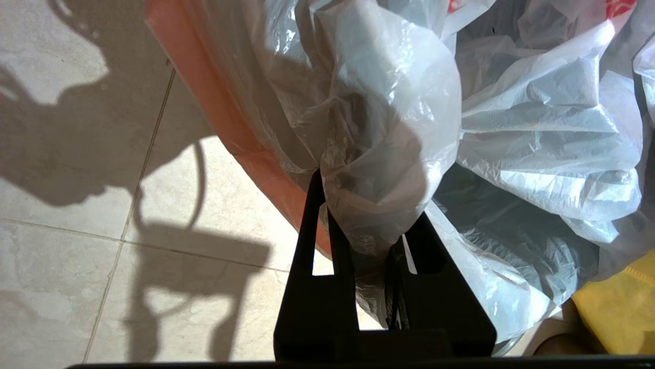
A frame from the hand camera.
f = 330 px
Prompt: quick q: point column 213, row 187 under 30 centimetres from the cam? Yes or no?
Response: no

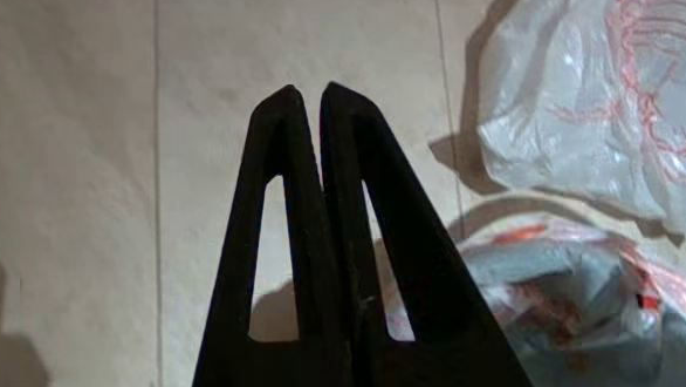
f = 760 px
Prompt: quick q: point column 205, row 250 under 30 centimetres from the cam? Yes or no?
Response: no

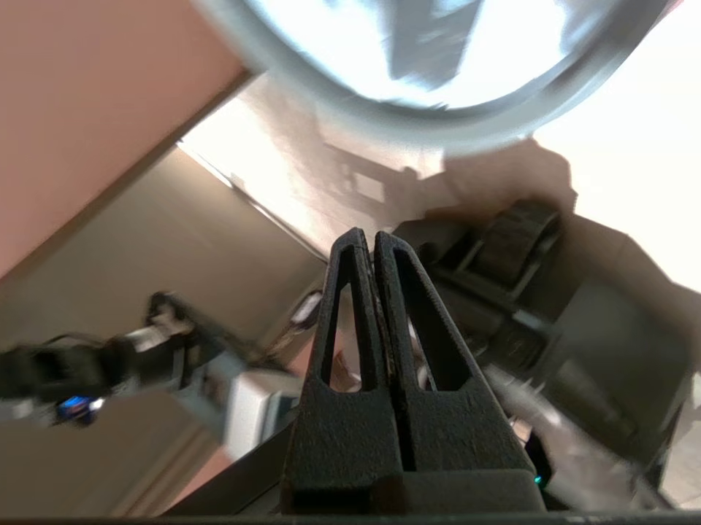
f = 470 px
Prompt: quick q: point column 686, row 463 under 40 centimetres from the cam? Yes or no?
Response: no

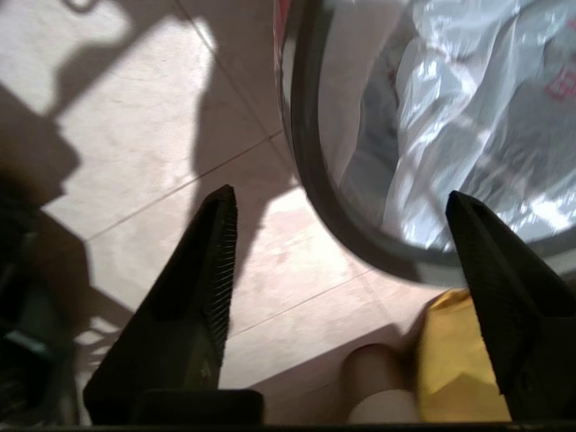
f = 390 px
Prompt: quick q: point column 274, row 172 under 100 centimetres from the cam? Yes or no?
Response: yes

